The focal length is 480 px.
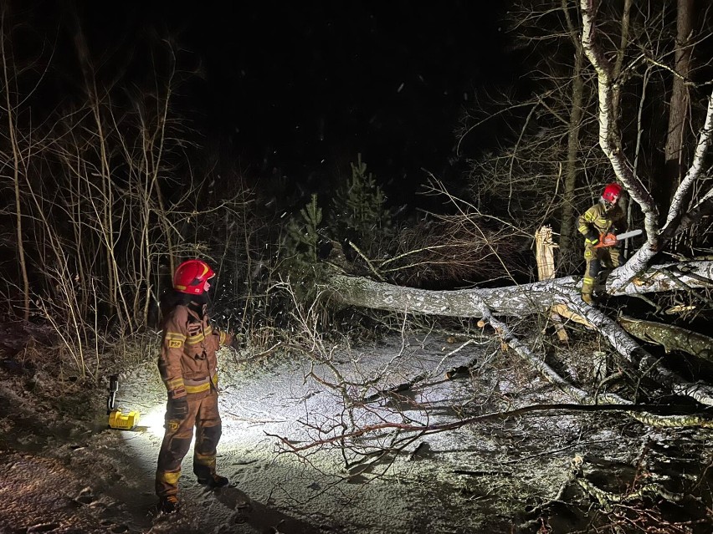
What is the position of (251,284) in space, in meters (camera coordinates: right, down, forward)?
(-2.33, 0.39, 10.72)

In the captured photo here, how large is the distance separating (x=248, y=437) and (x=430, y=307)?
391 cm

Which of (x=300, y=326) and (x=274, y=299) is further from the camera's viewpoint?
(x=274, y=299)

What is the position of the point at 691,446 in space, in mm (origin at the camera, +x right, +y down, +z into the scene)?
(2965, 1592, 4273)

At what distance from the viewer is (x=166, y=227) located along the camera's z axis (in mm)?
9227

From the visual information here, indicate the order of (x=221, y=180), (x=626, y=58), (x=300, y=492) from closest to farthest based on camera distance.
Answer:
1. (x=300, y=492)
2. (x=626, y=58)
3. (x=221, y=180)

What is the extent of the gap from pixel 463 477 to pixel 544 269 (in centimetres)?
399

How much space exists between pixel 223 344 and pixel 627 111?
865 cm

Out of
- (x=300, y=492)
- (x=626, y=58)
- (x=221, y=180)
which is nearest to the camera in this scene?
(x=300, y=492)

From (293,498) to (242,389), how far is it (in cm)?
291

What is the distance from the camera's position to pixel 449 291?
791 cm

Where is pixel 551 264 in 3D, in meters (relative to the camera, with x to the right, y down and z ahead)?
(2.89, -0.04, 7.18)

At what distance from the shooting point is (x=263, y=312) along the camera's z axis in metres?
10.1

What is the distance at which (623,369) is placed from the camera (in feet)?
16.9

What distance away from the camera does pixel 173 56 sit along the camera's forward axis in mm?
8789

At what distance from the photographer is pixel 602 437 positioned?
474 centimetres

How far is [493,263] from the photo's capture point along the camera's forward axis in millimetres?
10812

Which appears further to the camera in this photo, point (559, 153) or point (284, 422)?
point (559, 153)

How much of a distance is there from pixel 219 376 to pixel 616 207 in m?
5.99

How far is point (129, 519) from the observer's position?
364 centimetres

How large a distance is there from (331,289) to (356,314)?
1226 millimetres

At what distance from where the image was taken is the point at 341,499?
12.8 ft
